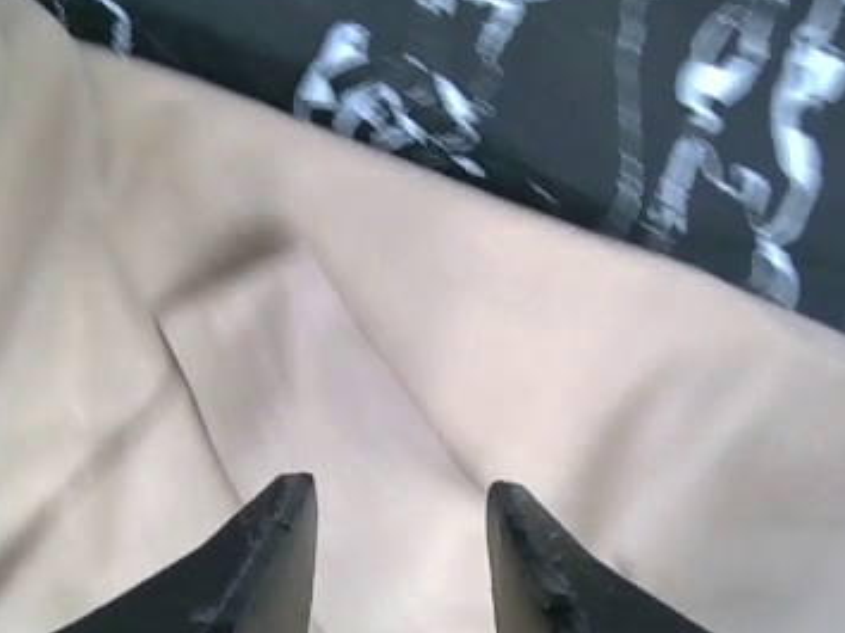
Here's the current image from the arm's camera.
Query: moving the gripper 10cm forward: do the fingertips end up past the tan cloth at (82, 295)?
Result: Yes.
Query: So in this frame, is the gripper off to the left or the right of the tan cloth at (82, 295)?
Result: Right.
